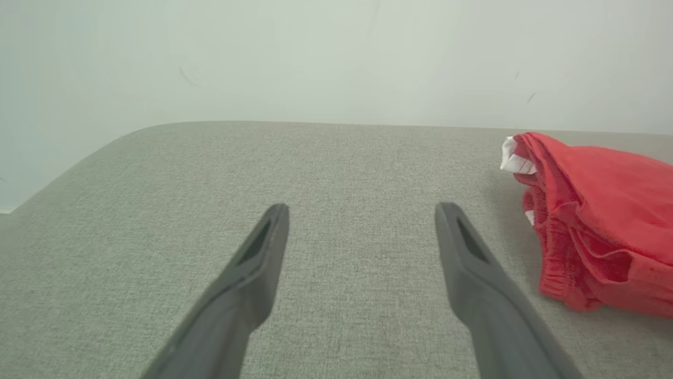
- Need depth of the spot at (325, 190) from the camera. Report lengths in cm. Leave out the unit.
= 32.1
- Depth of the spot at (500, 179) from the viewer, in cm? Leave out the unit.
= 32.9
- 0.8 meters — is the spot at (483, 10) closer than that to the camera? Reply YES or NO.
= YES
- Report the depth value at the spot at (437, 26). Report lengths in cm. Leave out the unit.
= 57.2
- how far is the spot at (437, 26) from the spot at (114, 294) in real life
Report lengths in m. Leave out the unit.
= 0.556
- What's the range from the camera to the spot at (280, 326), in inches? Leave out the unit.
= 8.3
